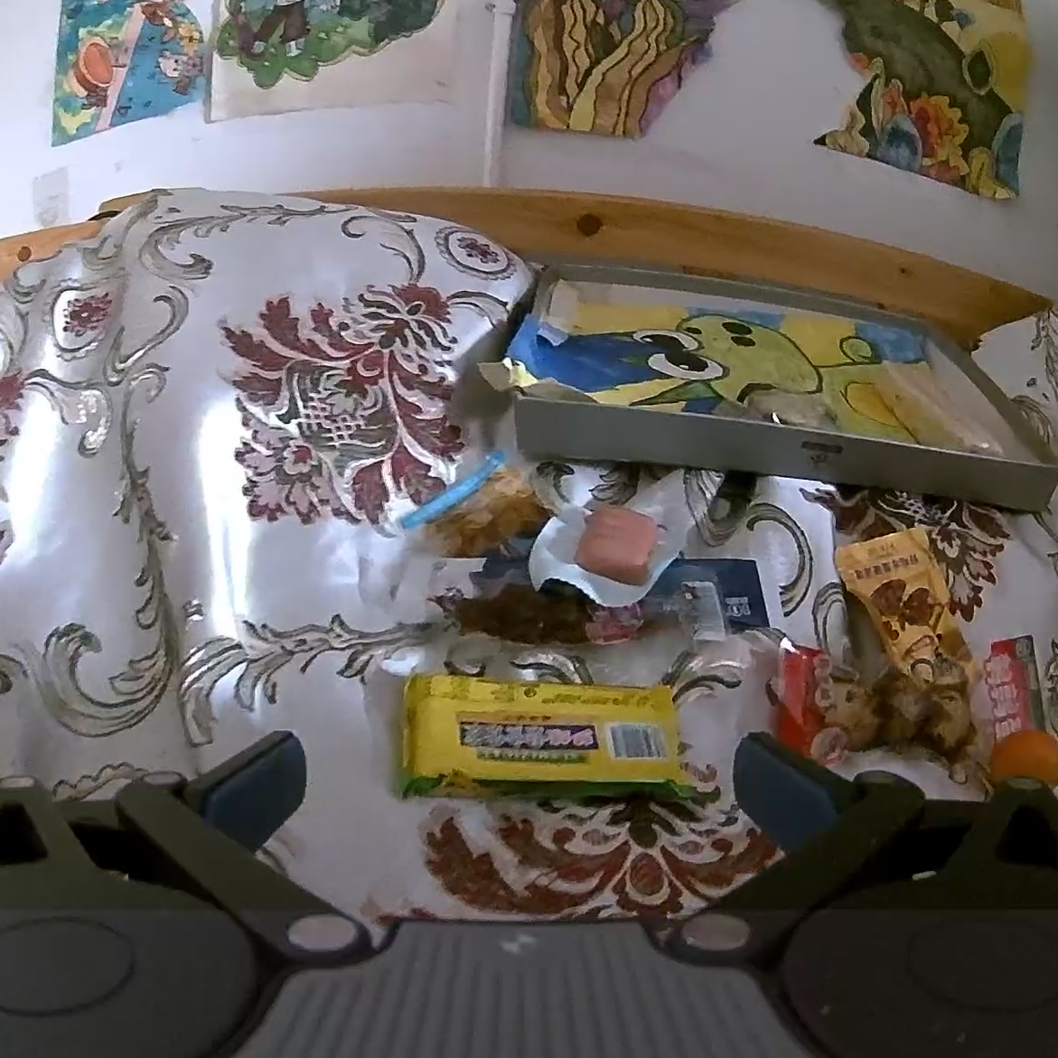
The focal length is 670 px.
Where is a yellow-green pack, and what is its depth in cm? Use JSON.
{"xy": [477, 737], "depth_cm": 24.0}
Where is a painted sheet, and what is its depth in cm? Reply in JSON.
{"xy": [316, 28], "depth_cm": 47.1}
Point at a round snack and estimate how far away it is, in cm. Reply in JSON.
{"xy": [1029, 753], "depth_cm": 22.2}
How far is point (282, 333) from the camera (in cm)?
35.1
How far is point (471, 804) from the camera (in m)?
0.229
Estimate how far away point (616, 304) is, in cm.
52.5
